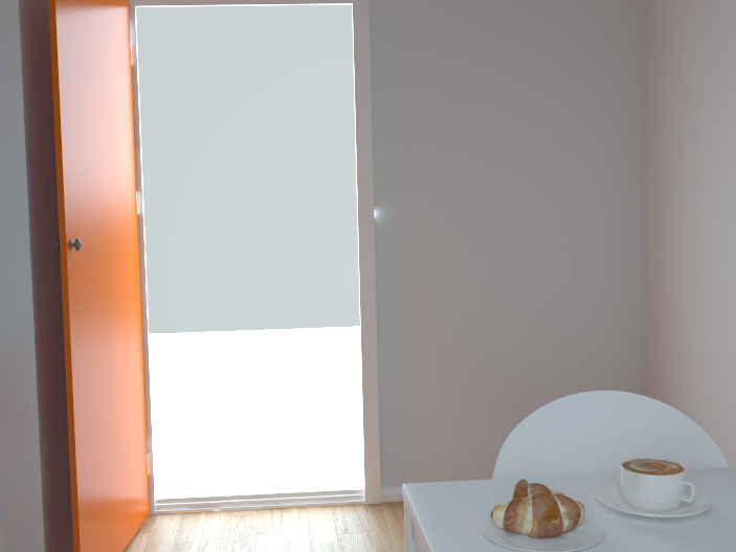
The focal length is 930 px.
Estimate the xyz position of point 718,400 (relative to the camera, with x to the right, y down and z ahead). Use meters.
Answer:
(1.21, 0.43, 3.24)

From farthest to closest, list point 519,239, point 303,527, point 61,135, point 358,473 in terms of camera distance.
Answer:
point 358,473 > point 519,239 > point 303,527 > point 61,135

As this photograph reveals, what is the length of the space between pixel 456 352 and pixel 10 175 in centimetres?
190

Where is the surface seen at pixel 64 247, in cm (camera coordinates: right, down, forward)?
(-90, -8, 273)

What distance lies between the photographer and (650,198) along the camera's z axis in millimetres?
3764

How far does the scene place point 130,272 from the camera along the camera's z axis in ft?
11.4

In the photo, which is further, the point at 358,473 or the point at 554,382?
the point at 358,473

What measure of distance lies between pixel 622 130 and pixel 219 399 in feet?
26.3

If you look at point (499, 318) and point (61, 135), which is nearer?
point (61, 135)

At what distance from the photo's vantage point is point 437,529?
1325 mm

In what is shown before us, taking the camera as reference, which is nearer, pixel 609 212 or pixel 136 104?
pixel 136 104

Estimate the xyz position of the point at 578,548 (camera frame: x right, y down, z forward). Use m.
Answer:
(0.28, 0.36, 1.24)

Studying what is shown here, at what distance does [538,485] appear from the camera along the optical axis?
1343mm

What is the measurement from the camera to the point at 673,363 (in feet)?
11.8

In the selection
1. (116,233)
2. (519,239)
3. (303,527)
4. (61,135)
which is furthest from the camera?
(519,239)

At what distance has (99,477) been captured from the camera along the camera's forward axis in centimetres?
303

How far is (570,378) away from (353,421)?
6.10m

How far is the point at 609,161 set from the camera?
3815 mm

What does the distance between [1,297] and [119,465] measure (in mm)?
834

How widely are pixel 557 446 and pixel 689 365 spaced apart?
6.21 ft

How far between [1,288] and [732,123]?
237cm

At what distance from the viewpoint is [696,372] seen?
340cm

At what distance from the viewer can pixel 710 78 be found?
321 centimetres
